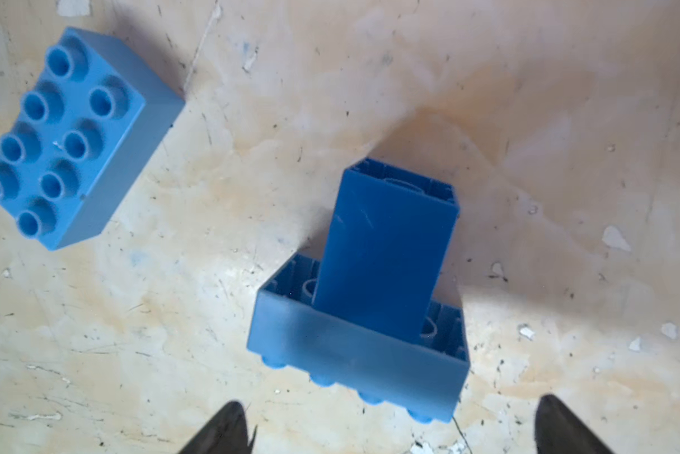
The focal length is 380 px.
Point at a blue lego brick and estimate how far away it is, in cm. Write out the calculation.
Location: (101, 109)
Edge pixels: (17, 228), (133, 51)
Size in pixels = √((133 − 17)² + (228 − 51)²) = 212 px
Physical size ≈ 6.5 cm
Depth = focal length × physical size ÷ size in pixels = 380 × 6.5 ÷ 212 = 11.7 cm
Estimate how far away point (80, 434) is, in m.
0.17
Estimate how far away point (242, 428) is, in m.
0.09
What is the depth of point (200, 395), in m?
0.16
